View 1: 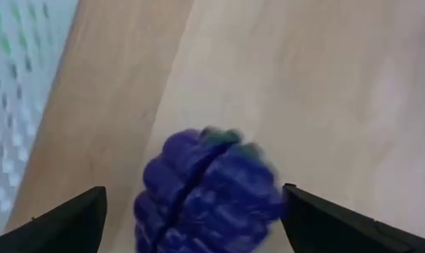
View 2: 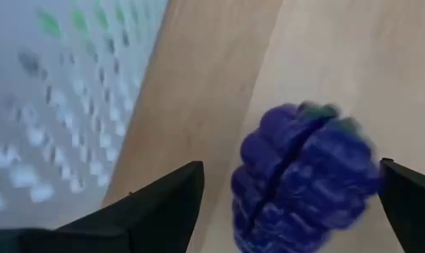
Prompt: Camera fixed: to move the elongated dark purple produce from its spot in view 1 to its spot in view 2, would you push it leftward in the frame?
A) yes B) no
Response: B

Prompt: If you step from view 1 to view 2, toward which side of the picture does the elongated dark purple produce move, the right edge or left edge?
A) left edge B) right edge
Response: B

